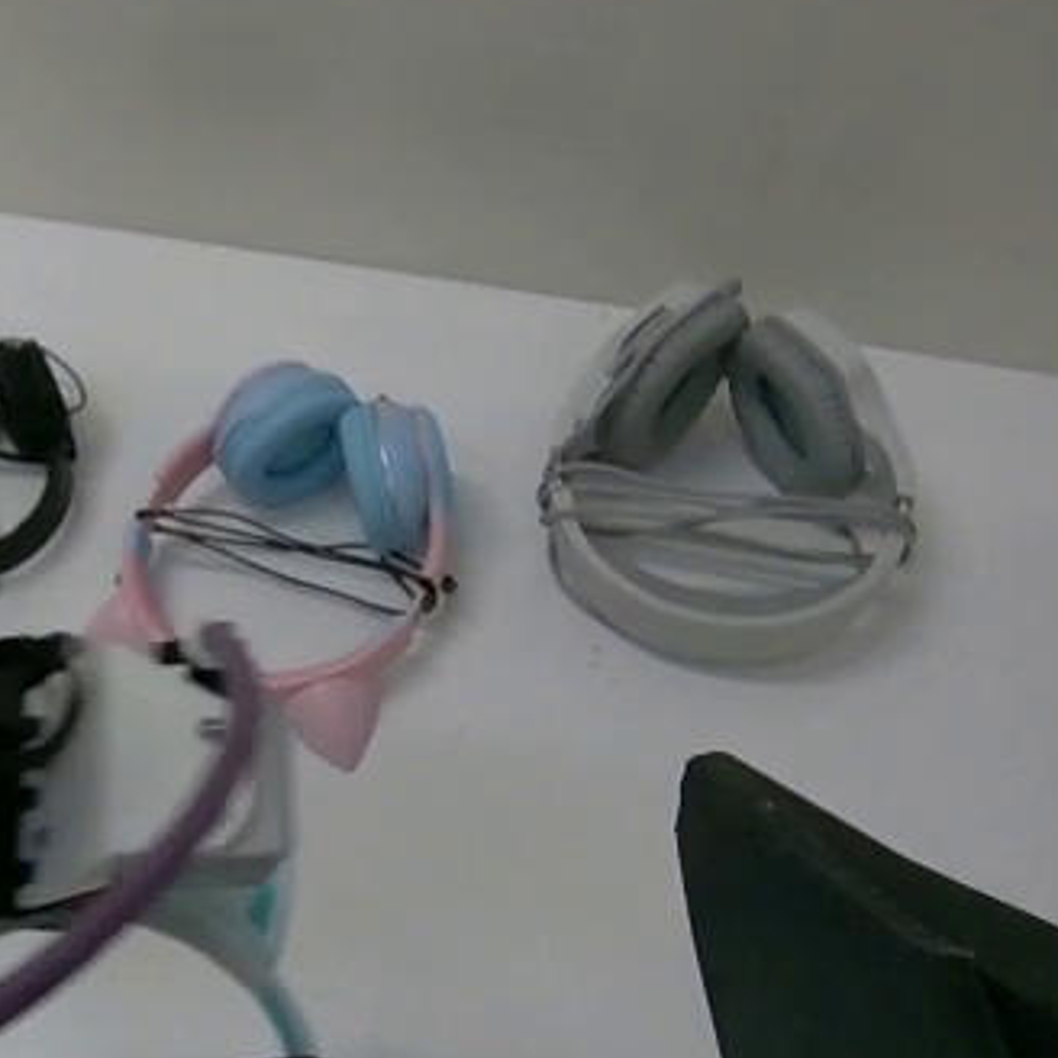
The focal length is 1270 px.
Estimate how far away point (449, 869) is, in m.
0.609
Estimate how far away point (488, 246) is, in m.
0.843
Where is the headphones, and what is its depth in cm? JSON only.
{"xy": [756, 578], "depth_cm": 68.3}
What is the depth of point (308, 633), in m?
0.694
